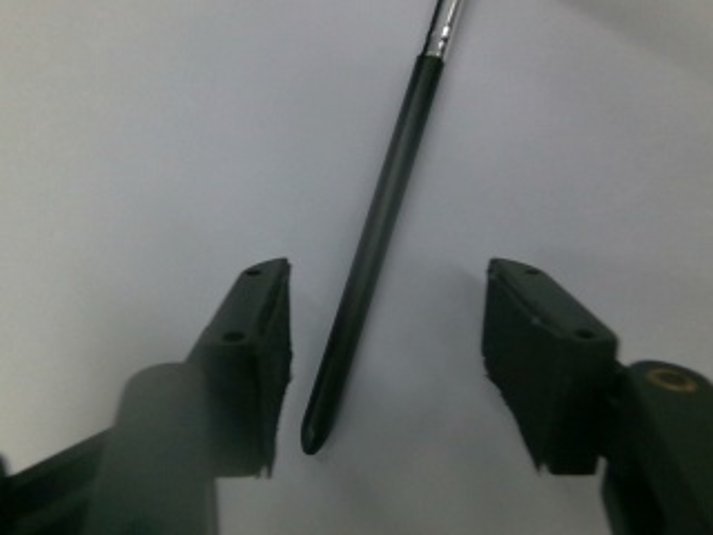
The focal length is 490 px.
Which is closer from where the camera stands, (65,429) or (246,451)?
(246,451)

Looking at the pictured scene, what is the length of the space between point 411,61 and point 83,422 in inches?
5.20

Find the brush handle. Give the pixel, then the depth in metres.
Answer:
[382,221], 0.119 metres

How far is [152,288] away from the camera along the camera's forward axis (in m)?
0.13

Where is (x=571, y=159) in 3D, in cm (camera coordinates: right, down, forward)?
(5.3, -2.7, 12.0)

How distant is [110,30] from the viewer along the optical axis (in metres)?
0.14

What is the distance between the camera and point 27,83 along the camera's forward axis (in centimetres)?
14.4

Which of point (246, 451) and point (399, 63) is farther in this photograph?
point (399, 63)

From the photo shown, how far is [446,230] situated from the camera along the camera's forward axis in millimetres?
123

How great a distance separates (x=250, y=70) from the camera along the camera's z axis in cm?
13.4

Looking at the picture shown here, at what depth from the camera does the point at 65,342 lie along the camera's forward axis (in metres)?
0.13

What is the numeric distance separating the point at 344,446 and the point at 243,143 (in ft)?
0.28

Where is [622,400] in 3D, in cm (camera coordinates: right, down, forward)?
(3.7, 1.8, 6.7)

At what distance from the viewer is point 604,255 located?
0.12 metres

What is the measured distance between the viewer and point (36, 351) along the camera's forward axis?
135 mm

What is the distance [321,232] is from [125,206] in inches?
2.26

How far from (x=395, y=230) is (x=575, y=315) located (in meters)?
0.06
